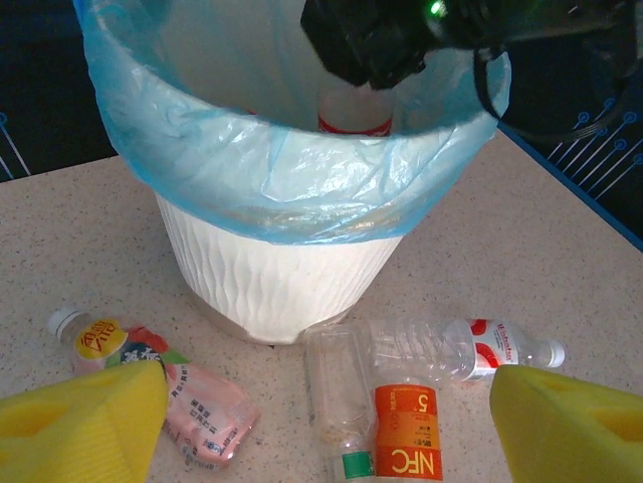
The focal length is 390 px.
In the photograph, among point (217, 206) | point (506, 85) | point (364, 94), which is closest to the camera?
point (217, 206)

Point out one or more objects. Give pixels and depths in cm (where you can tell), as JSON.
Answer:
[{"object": "white-capped bottle", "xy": [482, 348], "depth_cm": 39.6}, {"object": "orange-labelled bottle", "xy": [407, 444], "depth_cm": 33.4}, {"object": "table", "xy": [90, 232], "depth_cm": 46.4}, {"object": "pink bottle", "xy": [206, 408], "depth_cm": 32.0}, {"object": "bin", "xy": [281, 272], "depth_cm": 27.9}, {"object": "clear bottle", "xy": [337, 358]}]

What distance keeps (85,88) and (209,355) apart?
0.345m

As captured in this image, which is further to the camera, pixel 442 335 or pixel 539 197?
pixel 539 197

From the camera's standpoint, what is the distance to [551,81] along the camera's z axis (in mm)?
684

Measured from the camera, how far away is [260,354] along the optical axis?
41.6cm

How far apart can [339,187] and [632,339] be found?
0.540m

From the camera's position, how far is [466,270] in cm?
53.3

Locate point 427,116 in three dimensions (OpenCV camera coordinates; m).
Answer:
(0.086, -0.101, 0.317)

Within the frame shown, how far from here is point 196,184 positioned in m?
0.204

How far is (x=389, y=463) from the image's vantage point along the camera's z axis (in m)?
0.332

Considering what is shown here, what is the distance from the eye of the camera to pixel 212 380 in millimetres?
340

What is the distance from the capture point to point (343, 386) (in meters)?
0.367

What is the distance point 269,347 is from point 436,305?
21.5 centimetres

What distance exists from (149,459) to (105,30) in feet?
0.651

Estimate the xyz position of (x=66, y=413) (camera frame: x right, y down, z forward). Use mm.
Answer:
(-45, 30, 68)

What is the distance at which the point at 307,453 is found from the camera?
14.46 inches

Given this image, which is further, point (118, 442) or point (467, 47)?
point (467, 47)
